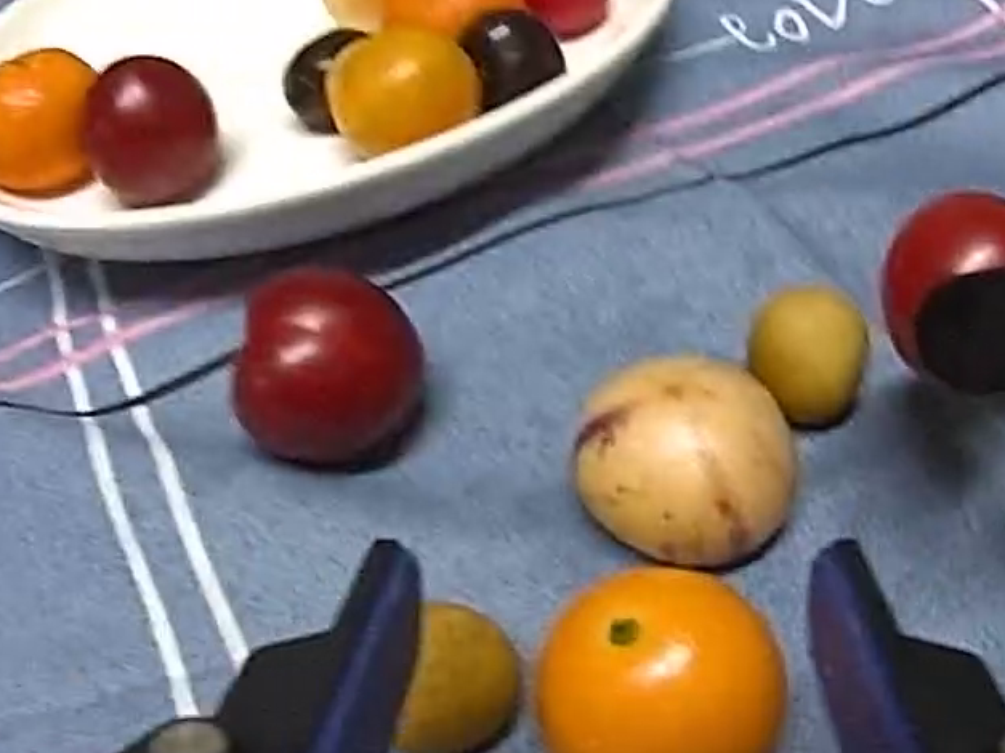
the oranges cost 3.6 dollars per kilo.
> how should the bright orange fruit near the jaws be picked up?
gently, without squeezing too hard
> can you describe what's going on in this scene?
a gripper is reaching over a blue cloth with white and pink lines, where several round fruits are scattered about. behind them is a white dish holding more orange, yellow and dark fruits. a thin dark cord runs across the cloth in front of the dish.
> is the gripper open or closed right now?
it's open
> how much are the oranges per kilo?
the oranges are 3.6 dollars per kilo.
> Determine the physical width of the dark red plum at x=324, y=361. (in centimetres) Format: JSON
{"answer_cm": 3.8}
